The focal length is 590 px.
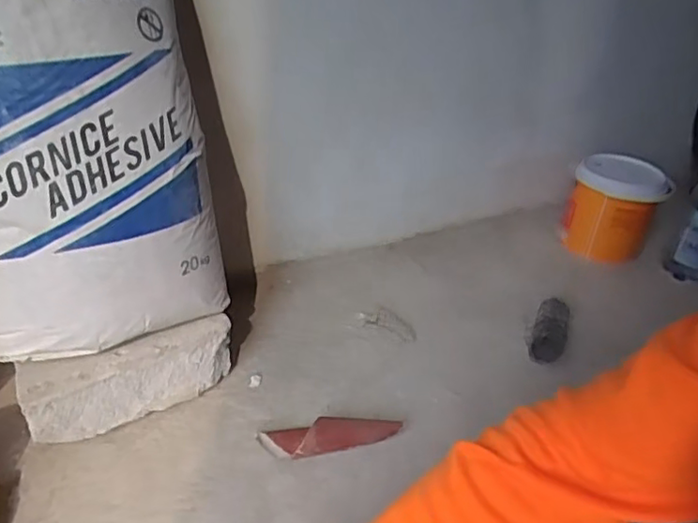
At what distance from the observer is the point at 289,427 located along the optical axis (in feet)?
2.459

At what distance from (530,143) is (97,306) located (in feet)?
2.792

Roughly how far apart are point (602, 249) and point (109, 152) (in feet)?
2.924

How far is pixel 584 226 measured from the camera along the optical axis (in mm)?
1152

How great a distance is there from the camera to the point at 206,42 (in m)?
0.770

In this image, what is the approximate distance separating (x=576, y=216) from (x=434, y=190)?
0.306 meters

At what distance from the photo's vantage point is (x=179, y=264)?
66.6cm

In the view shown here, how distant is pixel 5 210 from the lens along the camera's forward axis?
560mm

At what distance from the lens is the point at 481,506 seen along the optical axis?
1.266 ft

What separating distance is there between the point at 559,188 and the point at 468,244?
285 millimetres

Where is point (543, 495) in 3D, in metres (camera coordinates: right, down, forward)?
(0.125, 0.150, 0.380)

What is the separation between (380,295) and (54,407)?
497mm

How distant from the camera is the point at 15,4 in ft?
1.642

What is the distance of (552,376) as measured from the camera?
2.817 feet

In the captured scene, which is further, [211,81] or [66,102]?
[211,81]

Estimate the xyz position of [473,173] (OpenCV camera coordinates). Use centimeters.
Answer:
(23.0, -16.2, 109.8)

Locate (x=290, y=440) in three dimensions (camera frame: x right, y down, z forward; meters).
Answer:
(-0.071, 0.219, 0.723)

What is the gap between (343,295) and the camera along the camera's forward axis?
3.214 ft

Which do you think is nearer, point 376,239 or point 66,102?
point 66,102

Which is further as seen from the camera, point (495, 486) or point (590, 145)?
point (590, 145)

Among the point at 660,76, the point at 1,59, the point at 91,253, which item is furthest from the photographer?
the point at 660,76

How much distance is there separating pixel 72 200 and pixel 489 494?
1.509 feet

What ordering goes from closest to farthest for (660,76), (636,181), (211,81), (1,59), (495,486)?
(495,486), (1,59), (211,81), (636,181), (660,76)
